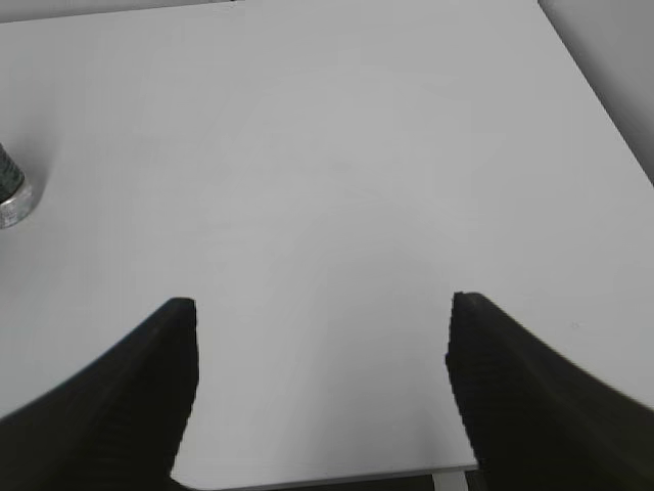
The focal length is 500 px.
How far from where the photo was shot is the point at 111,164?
1.573 ft

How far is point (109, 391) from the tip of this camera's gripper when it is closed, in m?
0.053

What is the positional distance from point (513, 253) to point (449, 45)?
0.940 feet

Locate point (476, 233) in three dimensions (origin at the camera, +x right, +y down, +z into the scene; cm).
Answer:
(12.4, 0.6, 42.3)

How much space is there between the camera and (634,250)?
1.343ft

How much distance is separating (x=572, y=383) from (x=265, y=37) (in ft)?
1.926

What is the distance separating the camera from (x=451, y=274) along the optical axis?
0.399 metres

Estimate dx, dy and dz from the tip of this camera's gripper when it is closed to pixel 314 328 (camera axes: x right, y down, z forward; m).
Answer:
(-0.010, 0.051, 0.253)

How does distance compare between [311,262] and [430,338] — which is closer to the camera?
[430,338]

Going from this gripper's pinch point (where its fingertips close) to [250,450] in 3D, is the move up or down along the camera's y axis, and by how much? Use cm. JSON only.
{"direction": "down", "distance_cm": 11.9}

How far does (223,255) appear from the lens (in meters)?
0.415

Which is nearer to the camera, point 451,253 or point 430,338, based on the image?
point 430,338

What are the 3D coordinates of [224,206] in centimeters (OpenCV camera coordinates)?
(-9.3, -1.8, 44.6)

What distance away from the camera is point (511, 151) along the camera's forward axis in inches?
18.82

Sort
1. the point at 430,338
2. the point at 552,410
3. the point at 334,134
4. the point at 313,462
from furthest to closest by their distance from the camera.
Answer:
the point at 334,134
the point at 430,338
the point at 313,462
the point at 552,410

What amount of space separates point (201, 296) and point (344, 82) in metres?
0.285

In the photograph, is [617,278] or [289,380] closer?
[289,380]

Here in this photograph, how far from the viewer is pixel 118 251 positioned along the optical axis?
42.0 centimetres

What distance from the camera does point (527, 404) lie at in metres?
0.080

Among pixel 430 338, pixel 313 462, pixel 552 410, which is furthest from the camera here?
pixel 430 338

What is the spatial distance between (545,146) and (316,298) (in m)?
0.269

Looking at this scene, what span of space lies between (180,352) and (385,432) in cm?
25.7

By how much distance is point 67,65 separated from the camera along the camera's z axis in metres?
0.572

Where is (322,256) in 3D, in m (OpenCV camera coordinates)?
(-0.006, 0.024, 0.412)

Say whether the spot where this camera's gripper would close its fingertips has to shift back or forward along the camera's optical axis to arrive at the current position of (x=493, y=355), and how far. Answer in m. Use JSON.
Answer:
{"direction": "back", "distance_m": 0.027}

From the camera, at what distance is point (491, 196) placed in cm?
44.5

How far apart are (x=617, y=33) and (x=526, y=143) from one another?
0.571ft
